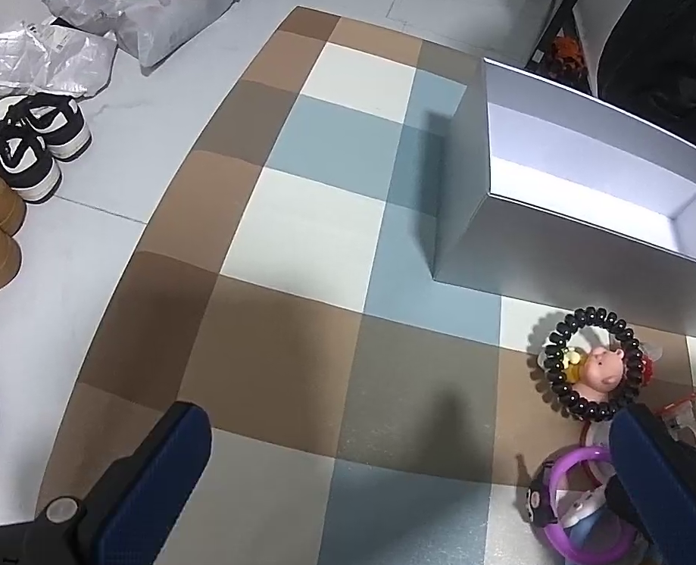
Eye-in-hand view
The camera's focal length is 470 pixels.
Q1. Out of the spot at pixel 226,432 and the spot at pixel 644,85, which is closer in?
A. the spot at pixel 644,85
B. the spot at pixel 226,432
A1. B

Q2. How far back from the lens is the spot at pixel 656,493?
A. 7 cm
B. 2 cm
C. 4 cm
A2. A

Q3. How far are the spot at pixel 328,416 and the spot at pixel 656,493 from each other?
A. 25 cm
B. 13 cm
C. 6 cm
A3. B

